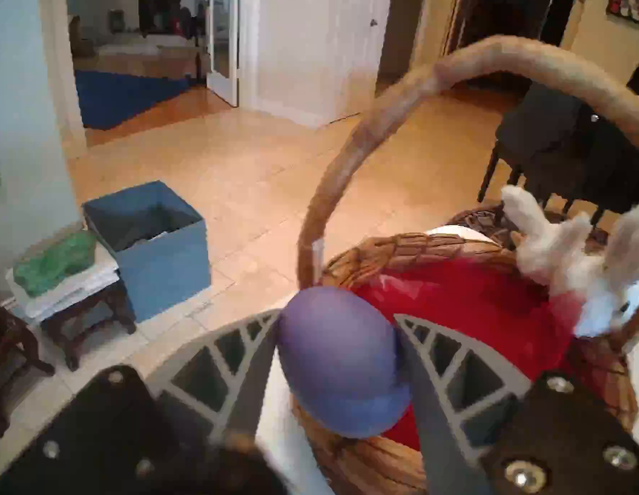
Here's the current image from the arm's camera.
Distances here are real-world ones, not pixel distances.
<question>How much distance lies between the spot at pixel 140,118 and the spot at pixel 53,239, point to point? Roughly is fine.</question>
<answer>Around 217 cm</answer>
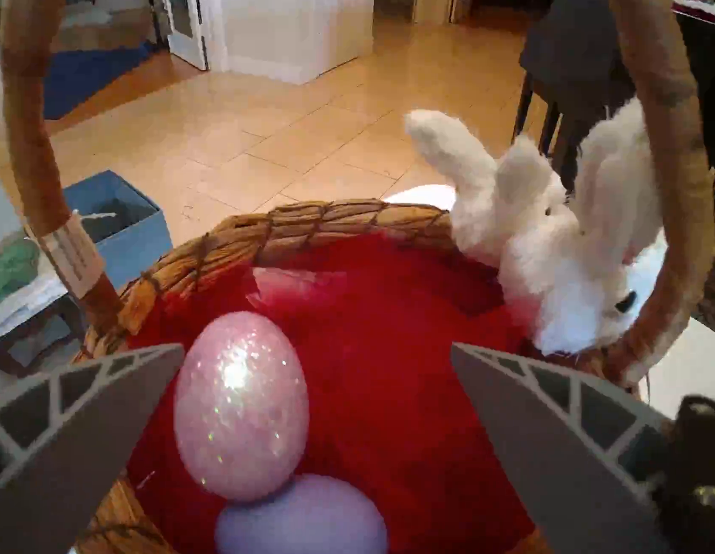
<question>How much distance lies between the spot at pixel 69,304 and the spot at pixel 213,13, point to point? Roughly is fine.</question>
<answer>Around 270 cm</answer>
